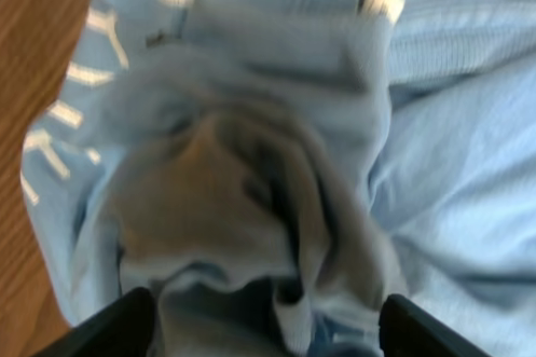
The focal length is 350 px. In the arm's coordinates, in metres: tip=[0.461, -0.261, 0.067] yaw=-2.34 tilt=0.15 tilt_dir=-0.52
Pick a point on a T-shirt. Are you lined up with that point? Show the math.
T-shirt: at (248, 204)
Going straight down, the gripper lands at: (267, 285)
Offset right in the image ≈ -0.005 m
Offset up in the image ≈ 0.026 m
Image right, in the arm's axes = (cos(yaw), sin(yaw)) = (cos(-2.34), sin(-2.34)) = (-0.696, -0.718)
Image up, in the arm's axes = (-sin(yaw), cos(yaw)) = (0.718, -0.696)
Move = offset right · image right + offset up · image up = -0.005 · (-0.696, -0.718) + 0.026 · (0.718, -0.696) = (0.022, -0.015) m
Target = tip + move = (0.461, -0.261) + (0.022, -0.015) = (0.483, -0.276) m
Length of the move = √(0.022² + (-0.015)²) = 0.027 m
Lined up (within 0.02 m)? 0.027 ≥ 0.02, so no
